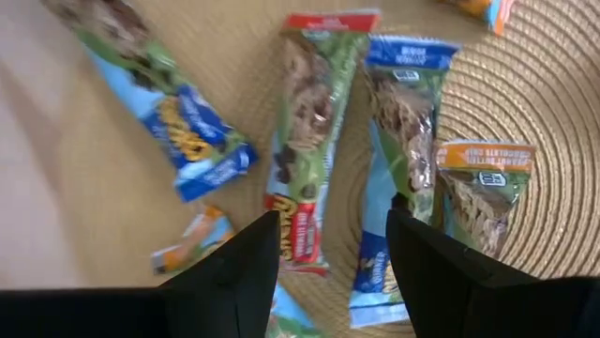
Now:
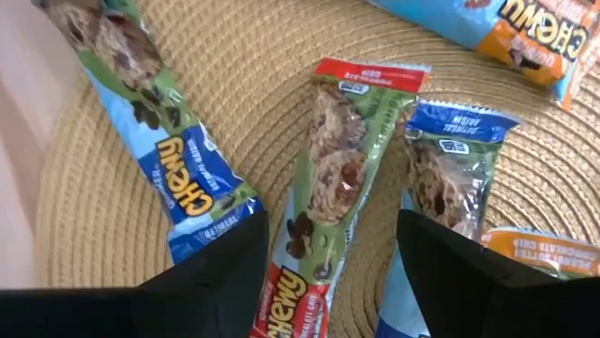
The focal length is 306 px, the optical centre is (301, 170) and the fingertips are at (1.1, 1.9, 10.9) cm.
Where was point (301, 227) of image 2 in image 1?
[285, 157]
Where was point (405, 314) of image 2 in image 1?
[378, 220]
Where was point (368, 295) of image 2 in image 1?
[351, 206]
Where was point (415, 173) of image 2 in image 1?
[376, 100]
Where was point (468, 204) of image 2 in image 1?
[421, 121]
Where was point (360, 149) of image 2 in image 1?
[326, 85]
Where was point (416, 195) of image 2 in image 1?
[378, 119]
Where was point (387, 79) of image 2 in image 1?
[344, 24]
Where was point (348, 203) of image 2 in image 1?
[322, 132]
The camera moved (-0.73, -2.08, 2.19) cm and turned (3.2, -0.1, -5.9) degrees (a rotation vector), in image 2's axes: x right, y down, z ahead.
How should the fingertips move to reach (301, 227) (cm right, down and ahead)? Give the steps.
Match in image 1: (285, 157)
Lens distortion: small
Corrected for the turn = (285, 157) rotated by (-3.2, 0.1, 5.9) degrees = (286, 173)
Parallax in y = 173 - 227 = -54 px
Pixels from centre = 173 - 170 = 3 px
Depth = (focal length · move down - pixels from centre · move ahead) / parallax = (306 · (-2.08) - 3 · 2.19) / (-54) = (-636.48 - 6.57) / (-54) = -643.05 / (-54) = 11.9 cm
Right of the camera = (x - centre x) · depth / focal length = (301 - 301) · 11.9 / 306 = 0.0 cm
Down from the camera = (y - centre y) · depth / focal length = (227 - 170) · 11.9 / 306 = 2.2 cm
Offset = (right, down, depth) - fingertips = (0.0, 2.2, 11.9) - (1.1, 1.9, 10.9) = (-1.1, 0.3, 1.0) cm
Between the fingers? maybe
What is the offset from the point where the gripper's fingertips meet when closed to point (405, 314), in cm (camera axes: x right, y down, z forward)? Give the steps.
Match in image 1: (378, 220)
Lens distortion: small
Corrected for the turn = (378, 220) rotated by (-3.2, 0.1, 5.9) degrees = (373, 246)
Parallax in y = 246 - 314 = -68 px
Pixels from centre = 246 - 170 = 76 px
Depth = (focal length · move down - pixels from centre · move ahead) / parallax = (306 · (-2.08) - 76 · 2.19) / (-68) = (-636.48 - 166.44) / (-68) = -802.92 / (-68) = 11.8 cm
Right of the camera = (x - centre x) · depth / focal length = (405 - 301) · 11.8 / 306 = 4.0 cm
Down from the camera = (y - centre y) · depth / focal length = (314 - 170) · 11.8 / 306 = 5.6 cm
Offset = (right, down, depth) - fingertips = (4.0, 5.6, 11.8) - (1.1, 1.9, 10.9) = (2.9, 3.7, 0.9) cm
Between the fingers? no
